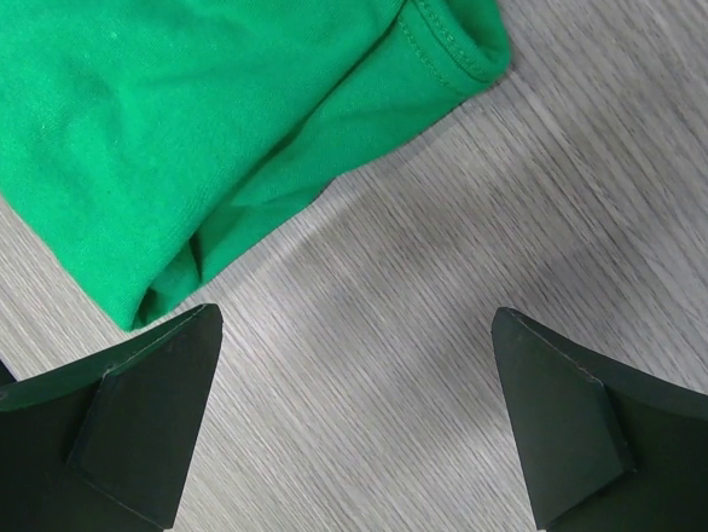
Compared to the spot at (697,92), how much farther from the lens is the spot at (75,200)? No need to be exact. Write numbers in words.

four centimetres

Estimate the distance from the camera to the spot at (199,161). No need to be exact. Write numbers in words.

fourteen centimetres

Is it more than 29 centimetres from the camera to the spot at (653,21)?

no

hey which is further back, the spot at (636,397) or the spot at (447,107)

the spot at (447,107)

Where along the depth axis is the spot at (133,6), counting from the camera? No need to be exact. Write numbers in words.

fourteen centimetres

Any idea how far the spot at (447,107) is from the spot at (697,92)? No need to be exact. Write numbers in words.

seven centimetres

